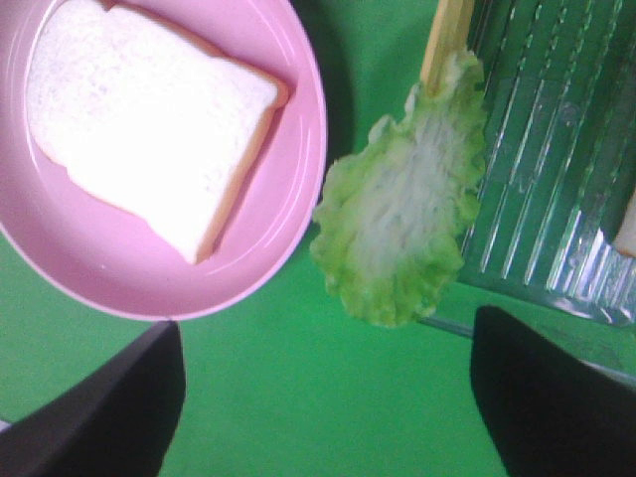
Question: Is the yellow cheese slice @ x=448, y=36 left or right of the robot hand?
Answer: It's right for the yellow cheese slice @ x=448, y=36.

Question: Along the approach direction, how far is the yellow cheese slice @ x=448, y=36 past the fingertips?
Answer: Roughly 9.5 centimetres ahead of the tips.

